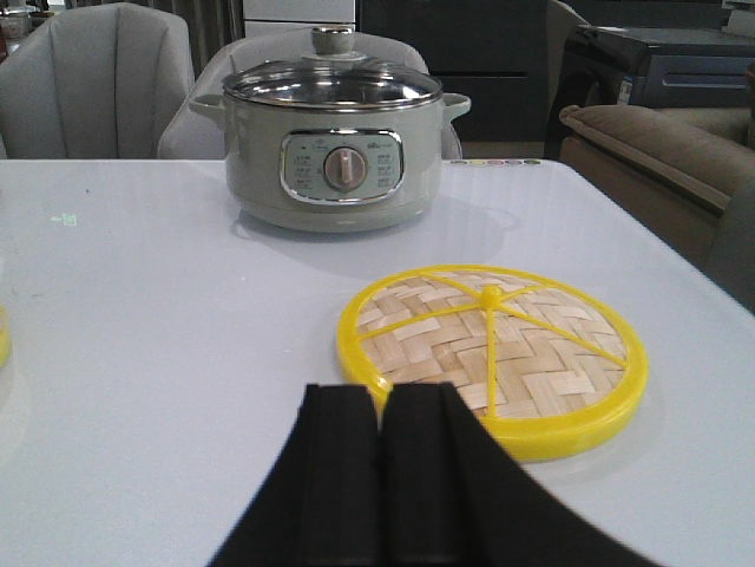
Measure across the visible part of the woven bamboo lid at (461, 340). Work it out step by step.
True size ≈ 21.2 cm
Opposite edges: (353, 300), (634, 406)
Size in the image = √((634 - 353)² + (406 - 300)²) = 300 px
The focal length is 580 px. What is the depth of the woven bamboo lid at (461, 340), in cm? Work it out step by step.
Depth = focal length · true size / size in the image = 580 · 21.2 / 300 = 41.0 cm
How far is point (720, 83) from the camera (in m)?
1.735
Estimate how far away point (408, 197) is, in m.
0.602
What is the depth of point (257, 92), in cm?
57.8
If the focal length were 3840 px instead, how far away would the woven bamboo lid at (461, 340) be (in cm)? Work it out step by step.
Depth = focal length · true size / size in the image = 3840 · 21.2 / 300 = 271.4 cm
